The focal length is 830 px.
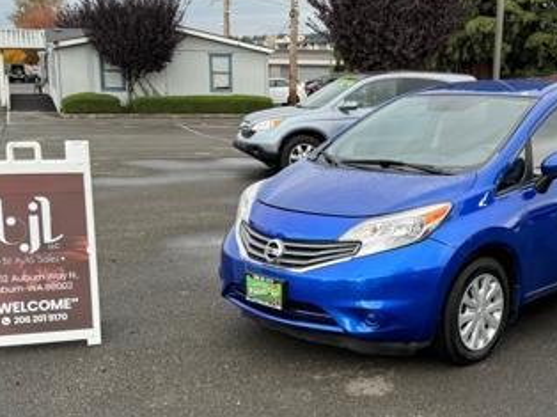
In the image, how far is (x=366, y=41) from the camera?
24121mm

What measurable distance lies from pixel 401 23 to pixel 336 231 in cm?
2001

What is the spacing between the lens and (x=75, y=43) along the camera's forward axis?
33075mm

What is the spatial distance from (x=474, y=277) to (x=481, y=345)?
1.46 feet

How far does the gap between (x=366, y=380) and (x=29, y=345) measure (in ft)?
7.27

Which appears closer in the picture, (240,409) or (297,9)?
(240,409)

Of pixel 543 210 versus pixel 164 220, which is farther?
pixel 164 220

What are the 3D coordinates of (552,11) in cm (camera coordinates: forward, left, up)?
(3685, -1225, 878)

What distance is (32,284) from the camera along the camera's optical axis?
5.29 metres

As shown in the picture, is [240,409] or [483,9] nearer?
[240,409]

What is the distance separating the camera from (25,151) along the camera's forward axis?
1768cm

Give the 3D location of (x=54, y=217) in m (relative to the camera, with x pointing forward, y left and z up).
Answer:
(5.30, 1.40, -0.06)

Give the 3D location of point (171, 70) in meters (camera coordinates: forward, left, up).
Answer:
(34.62, 4.33, 5.60)

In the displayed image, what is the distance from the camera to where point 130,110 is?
32.0 metres

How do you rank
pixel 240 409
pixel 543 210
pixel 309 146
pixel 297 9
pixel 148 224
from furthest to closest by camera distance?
pixel 297 9
pixel 309 146
pixel 148 224
pixel 543 210
pixel 240 409

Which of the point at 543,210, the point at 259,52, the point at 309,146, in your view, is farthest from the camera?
the point at 259,52

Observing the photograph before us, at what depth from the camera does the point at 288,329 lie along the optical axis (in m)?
4.80

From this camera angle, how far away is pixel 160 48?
32.6m

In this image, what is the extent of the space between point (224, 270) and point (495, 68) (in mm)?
19979

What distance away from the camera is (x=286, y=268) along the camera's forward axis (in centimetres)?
472

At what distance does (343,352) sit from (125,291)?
2.21m

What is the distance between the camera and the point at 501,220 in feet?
16.0

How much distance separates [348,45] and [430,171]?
19.8 metres
